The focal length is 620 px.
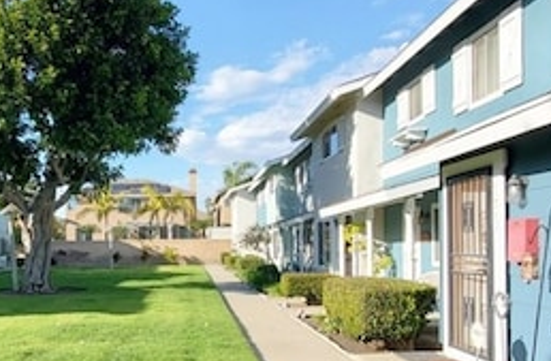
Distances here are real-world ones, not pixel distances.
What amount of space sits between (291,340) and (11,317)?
23.5 ft

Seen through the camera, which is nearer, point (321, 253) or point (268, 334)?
point (268, 334)

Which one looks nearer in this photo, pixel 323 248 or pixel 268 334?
pixel 268 334

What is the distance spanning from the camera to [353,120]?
18.0 m

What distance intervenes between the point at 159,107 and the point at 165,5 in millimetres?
3141

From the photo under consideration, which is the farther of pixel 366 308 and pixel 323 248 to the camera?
pixel 323 248

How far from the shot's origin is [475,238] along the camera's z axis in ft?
32.1

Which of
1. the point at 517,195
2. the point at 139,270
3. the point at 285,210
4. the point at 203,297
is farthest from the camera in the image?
the point at 139,270

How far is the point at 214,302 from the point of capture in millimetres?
18495

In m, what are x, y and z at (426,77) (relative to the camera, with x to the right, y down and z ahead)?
(2.81, -1.99, 13.36)

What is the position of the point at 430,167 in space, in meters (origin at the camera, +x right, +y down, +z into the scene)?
(2.61, -0.20, 11.96)

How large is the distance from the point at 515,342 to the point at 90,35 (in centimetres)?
1371

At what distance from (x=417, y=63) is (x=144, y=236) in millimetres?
51435

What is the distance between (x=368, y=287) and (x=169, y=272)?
83.6ft

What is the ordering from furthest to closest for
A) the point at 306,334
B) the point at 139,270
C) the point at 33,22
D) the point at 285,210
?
the point at 139,270 > the point at 285,210 > the point at 33,22 > the point at 306,334

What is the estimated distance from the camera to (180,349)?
33.7 feet

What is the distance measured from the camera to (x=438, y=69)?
495 inches

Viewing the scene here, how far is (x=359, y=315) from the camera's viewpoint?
35.9 feet

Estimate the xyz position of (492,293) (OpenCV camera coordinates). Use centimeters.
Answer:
(282, 156, 924)

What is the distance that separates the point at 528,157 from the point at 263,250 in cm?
3034

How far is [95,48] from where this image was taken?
1773 cm

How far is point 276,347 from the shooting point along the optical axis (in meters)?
11.4

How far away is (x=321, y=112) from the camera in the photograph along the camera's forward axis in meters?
19.8
